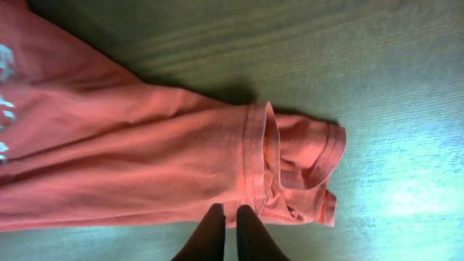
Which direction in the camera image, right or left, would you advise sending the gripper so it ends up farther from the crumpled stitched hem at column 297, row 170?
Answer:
left
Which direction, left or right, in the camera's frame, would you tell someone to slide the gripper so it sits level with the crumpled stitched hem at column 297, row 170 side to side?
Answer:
right
